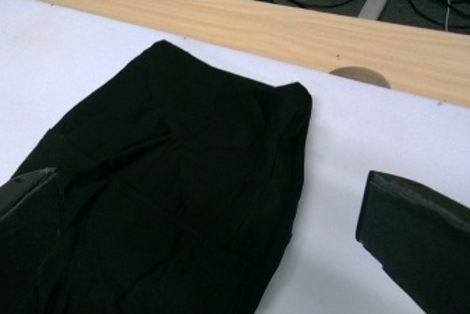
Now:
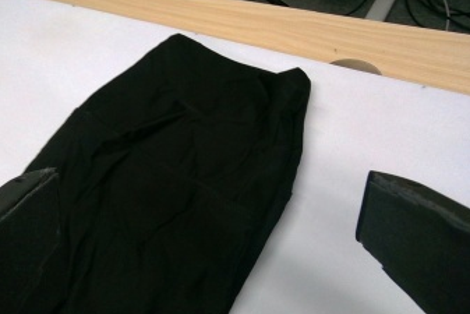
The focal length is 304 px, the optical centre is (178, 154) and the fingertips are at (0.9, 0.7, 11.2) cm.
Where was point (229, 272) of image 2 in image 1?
out of view
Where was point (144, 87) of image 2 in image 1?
[125, 103]
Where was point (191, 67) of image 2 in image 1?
[178, 80]
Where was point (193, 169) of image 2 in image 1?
[179, 206]
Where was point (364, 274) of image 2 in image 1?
out of view
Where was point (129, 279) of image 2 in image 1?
out of view
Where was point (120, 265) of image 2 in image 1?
out of view
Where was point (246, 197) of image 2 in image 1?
[240, 243]
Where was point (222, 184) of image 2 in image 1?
[212, 226]
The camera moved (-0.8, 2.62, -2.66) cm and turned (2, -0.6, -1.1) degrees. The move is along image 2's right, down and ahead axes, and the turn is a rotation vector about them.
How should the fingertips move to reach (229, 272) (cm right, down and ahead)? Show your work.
In image 1: out of view, so can't triangulate
Depth by eye ≈ 16.6 cm
Right of the camera = (x - centre x) · depth / focal length = (229 - 178) · 16.6 / 304 = 2.8 cm
Down from the camera = (y - centre y) · depth / focal length = (272 - 154) · 16.6 / 304 = 6.4 cm
Offset = (right, down, depth) - fingertips = (2.8, 6.4, 16.6) - (0.9, 0.7, 11.2) = (1.9, 5.7, 5.4) cm
Between the fingers? no
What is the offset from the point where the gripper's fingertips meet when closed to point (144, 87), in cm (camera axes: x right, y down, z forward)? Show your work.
In image 1: (125, 103)
Lens distortion: small
Corrected for the turn = (125, 103) rotated by (-2, 0.6, 1.1) degrees = (129, 113)
Parallax in y = 113 - 87 = 26 px
Pixels from centre = 113 - 154 = -41 px
Depth = (focal length · move down - pixels from centre · move ahead) / parallax = (304 · 2.62 - (-41) · (-2.66)) / 26 = (796.48 - 109.06) / 26 = 687.42 / 26 = 26.4 cm
Right of the camera = (x - centre x) · depth / focal length = (144 - 178) · 26.4 / 304 = -3.0 cm
Down from the camera = (y - centre y) · depth / focal length = (87 - 154) · 26.4 / 304 = -5.8 cm
Offset = (right, down, depth) - fingertips = (-3.0, -5.8, 26.4) - (0.9, 0.7, 11.2) = (-3.9, -6.5, 15.2) cm
Between the fingers? no
